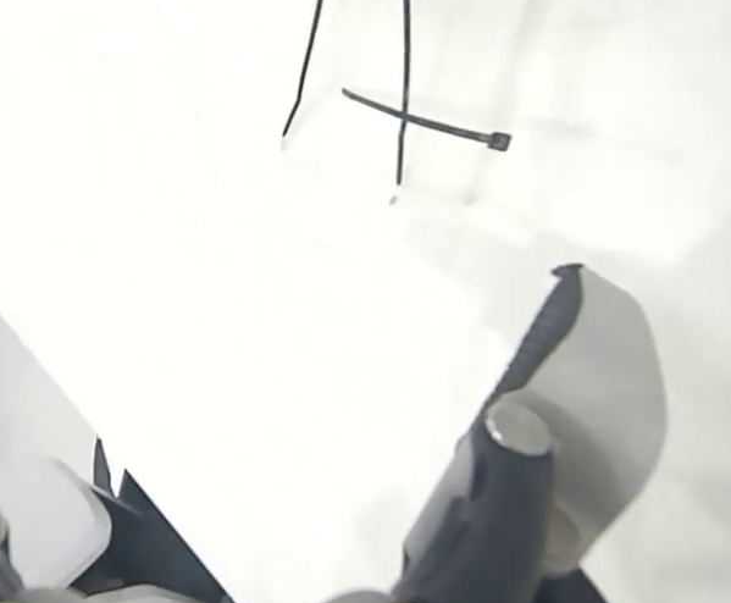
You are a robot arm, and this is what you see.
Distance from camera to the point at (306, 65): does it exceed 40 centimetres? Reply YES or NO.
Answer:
NO
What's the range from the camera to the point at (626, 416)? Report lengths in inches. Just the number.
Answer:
3.6
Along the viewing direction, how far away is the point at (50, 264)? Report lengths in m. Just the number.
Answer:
0.390
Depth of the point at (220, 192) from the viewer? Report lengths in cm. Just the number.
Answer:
27.5
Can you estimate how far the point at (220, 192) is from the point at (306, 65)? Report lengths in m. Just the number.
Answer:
0.086
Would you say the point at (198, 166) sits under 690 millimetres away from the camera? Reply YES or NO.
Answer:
YES
